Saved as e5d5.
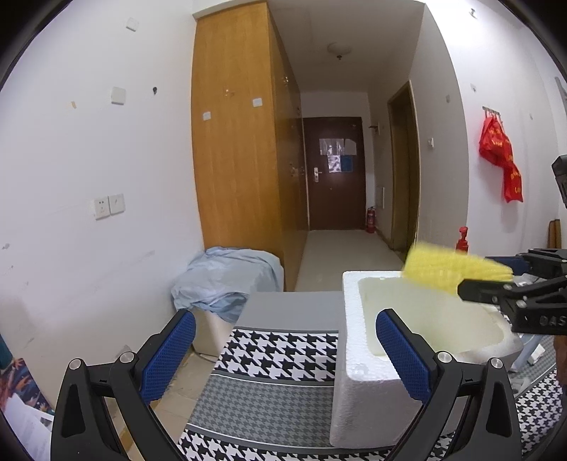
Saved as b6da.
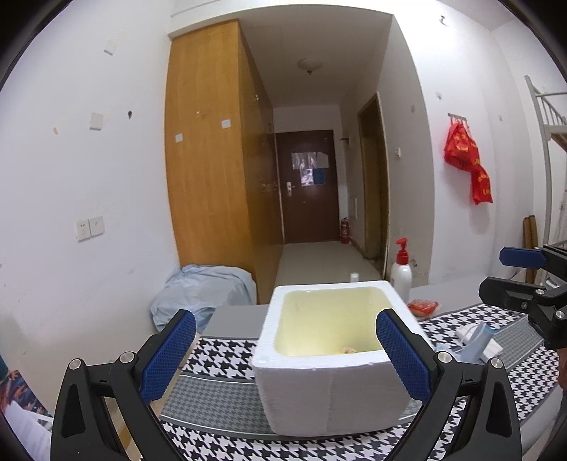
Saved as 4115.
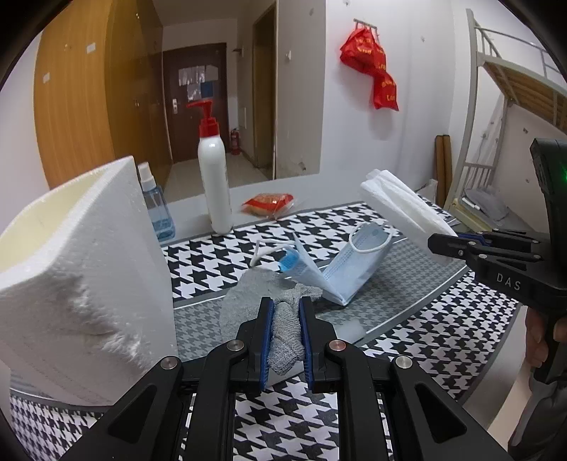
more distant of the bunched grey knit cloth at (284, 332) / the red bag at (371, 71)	the red bag
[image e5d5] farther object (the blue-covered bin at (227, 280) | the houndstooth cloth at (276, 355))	the blue-covered bin
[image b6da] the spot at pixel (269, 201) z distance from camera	257 cm
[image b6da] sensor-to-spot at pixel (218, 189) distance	138 cm
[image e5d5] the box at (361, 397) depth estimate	12 cm
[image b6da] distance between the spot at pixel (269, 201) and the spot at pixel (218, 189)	123 cm
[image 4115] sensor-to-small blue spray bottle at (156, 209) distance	29 cm
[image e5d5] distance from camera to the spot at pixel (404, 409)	12 cm
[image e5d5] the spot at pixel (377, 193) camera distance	337 cm
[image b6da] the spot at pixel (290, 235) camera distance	405 cm
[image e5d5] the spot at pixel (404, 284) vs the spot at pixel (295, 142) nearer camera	the spot at pixel (404, 284)
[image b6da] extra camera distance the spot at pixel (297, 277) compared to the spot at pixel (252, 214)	108 cm
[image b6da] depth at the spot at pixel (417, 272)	153 cm
